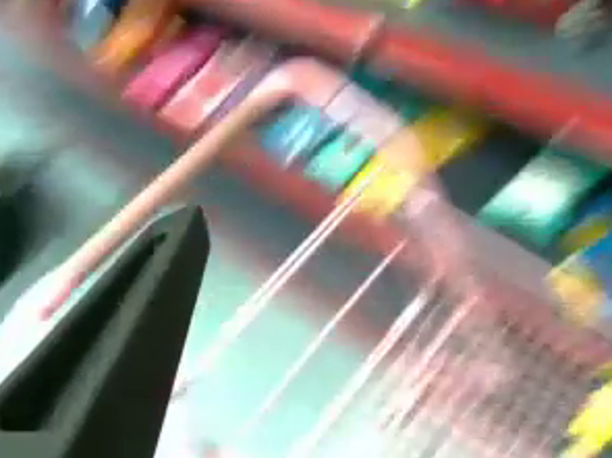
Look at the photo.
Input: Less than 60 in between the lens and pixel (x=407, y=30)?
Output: yes
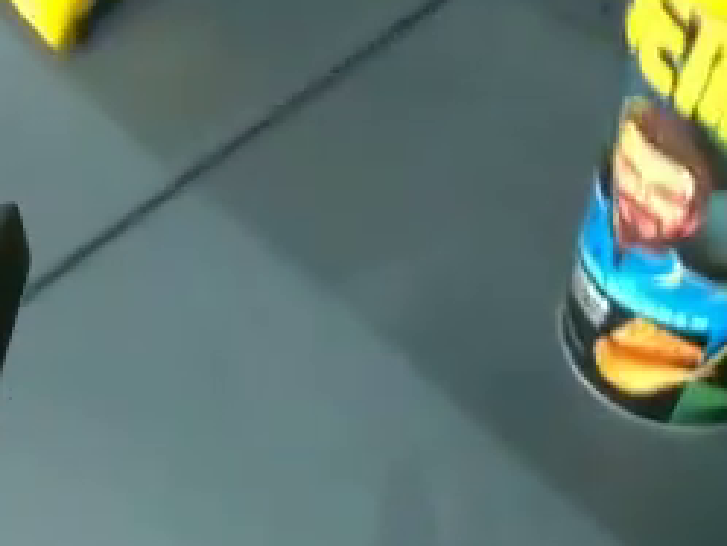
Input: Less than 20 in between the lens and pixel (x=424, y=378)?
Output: yes
